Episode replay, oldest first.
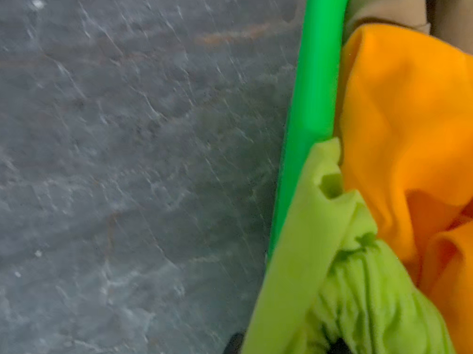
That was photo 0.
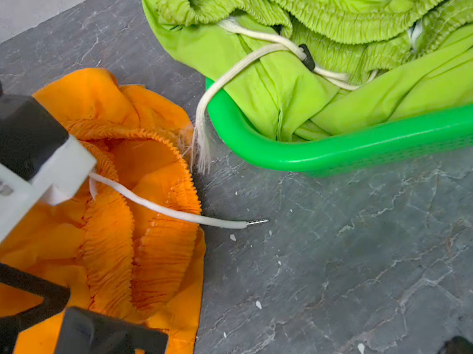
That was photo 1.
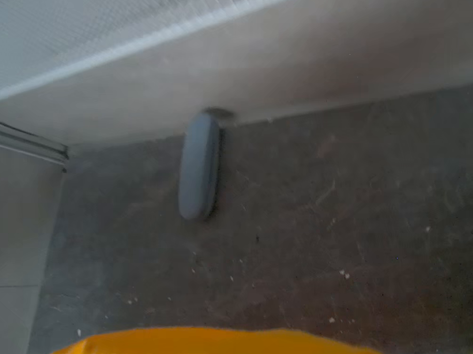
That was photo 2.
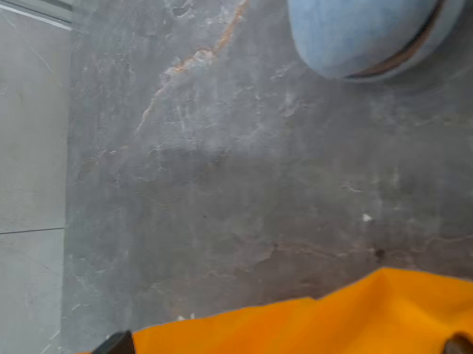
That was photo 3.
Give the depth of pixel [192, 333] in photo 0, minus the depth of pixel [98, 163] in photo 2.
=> -530 mm
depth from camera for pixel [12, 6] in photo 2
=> 305 mm
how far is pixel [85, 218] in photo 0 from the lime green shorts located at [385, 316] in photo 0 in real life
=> 146 mm
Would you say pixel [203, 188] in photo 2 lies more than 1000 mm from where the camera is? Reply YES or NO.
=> NO
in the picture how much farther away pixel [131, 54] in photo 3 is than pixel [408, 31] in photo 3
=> 197 mm
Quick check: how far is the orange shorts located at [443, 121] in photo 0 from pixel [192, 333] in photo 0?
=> 156 mm
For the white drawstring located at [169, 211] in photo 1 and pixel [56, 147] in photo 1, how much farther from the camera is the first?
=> 94 mm
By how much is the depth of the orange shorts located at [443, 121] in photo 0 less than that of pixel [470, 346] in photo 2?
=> 173 mm
